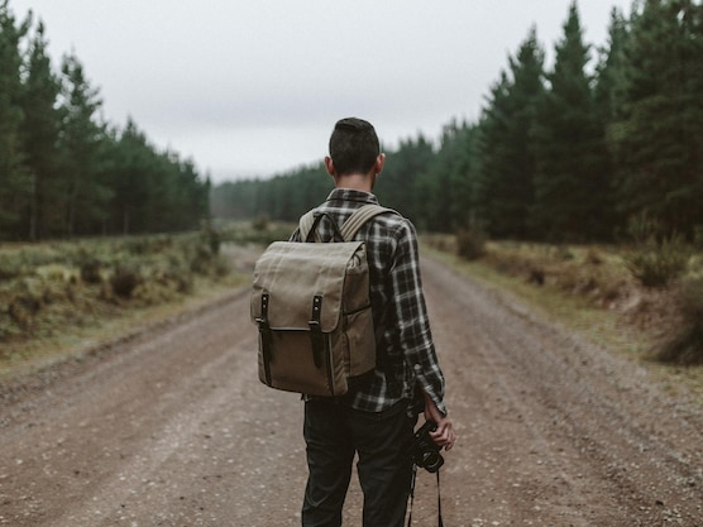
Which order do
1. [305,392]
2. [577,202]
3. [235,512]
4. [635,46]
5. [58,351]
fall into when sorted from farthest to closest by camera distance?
[577,202], [635,46], [58,351], [235,512], [305,392]

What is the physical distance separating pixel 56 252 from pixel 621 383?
19203 millimetres

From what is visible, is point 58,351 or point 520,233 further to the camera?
point 520,233

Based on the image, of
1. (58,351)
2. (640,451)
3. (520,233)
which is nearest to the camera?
(640,451)

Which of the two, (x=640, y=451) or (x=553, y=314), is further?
(x=553, y=314)

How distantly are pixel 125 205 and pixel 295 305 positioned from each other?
5602cm

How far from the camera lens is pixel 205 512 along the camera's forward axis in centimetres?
345

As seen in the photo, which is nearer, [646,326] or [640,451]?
[640,451]

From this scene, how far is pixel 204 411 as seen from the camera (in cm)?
543

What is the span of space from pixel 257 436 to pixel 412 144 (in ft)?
251

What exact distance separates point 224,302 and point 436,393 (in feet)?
39.2

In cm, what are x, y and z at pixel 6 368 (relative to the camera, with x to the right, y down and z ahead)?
(-439, 134, 694)

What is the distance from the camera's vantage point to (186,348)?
8.35 metres

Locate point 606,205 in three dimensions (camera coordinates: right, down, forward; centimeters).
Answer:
(1194, -273, 2586)

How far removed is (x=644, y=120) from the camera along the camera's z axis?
1865 centimetres

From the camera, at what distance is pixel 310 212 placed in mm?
2155

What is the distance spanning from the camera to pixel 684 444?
4.48m

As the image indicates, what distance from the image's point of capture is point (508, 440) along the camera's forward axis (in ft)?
15.3

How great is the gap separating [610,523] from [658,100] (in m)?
18.0

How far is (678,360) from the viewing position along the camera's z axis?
22.5 ft

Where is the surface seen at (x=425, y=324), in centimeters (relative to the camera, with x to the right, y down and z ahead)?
(28, 23, 205)

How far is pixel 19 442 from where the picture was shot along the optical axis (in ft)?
14.8

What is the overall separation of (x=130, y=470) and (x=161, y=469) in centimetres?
21
